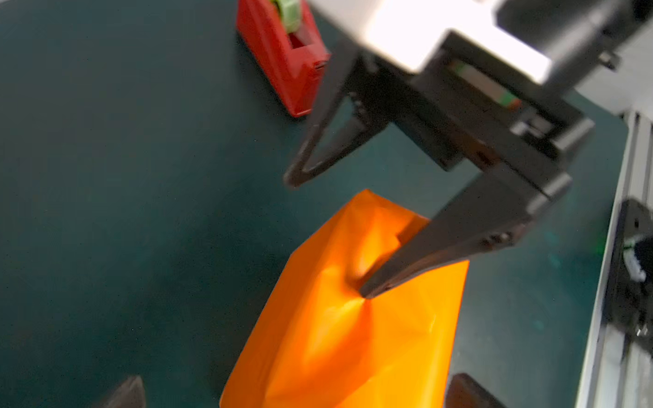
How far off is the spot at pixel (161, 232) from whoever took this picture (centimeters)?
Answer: about 26.4 centimeters
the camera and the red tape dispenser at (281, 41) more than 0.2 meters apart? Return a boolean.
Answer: true
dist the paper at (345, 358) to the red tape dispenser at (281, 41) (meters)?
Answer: about 0.304 meters
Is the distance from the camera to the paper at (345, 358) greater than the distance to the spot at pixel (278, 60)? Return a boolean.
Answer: false
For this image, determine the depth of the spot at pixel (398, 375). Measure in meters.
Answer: about 0.134 meters
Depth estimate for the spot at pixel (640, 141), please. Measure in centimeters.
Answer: about 58.1 centimeters
